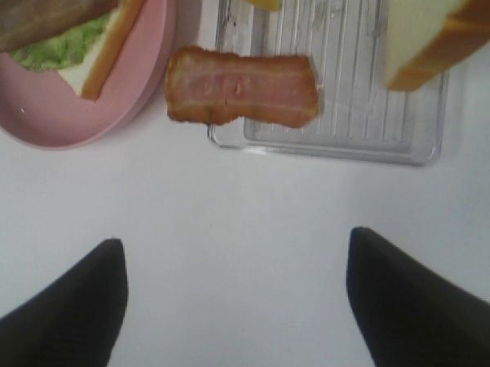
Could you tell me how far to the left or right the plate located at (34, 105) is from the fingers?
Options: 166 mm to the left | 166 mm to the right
166 mm to the left
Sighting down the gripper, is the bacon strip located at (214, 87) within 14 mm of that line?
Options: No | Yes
No
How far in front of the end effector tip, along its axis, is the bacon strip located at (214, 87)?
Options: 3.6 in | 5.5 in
5.5 in
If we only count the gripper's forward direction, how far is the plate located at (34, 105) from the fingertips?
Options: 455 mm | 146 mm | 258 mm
258 mm
